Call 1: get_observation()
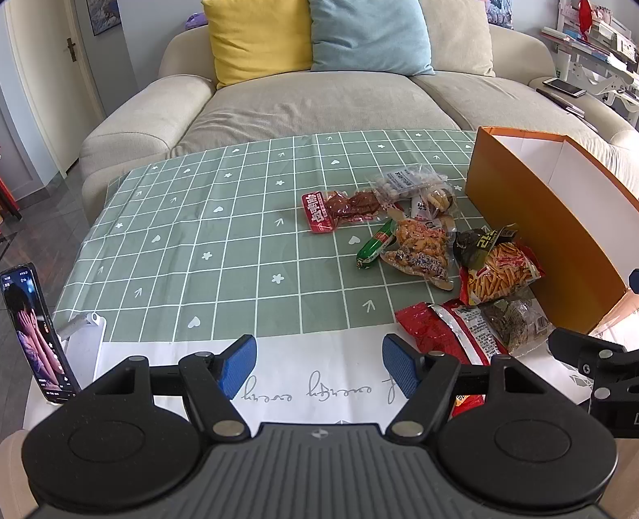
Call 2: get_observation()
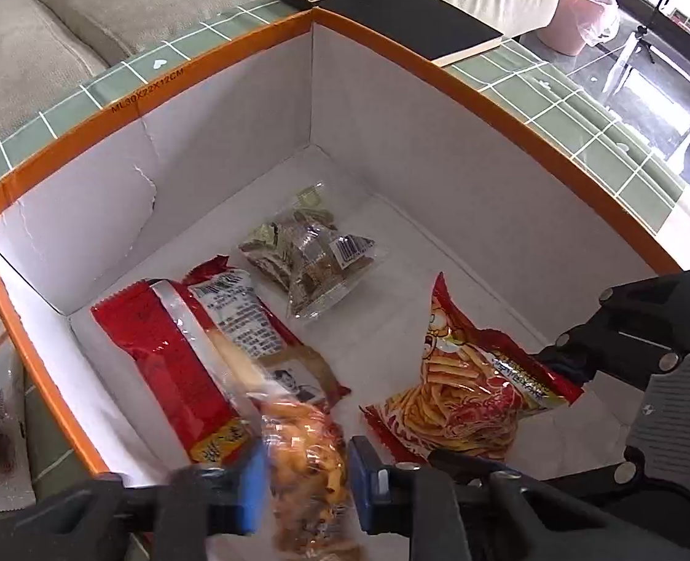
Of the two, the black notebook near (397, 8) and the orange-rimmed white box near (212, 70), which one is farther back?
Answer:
the black notebook
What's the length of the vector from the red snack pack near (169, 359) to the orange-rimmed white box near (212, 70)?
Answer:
149 mm
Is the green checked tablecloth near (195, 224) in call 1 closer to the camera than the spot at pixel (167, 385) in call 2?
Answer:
nope
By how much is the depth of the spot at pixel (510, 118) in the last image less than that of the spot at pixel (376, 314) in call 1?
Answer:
111 mm
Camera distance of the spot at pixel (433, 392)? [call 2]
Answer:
184 mm
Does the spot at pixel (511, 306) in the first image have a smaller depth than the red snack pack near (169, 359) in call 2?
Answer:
nope
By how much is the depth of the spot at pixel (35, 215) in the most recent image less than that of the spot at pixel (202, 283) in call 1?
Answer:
166 mm
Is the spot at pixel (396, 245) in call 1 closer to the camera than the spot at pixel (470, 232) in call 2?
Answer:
nope
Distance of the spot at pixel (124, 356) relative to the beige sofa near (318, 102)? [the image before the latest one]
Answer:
705 mm
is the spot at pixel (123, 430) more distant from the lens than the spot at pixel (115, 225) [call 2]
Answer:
nope
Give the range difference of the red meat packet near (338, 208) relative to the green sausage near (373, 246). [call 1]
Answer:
56 mm
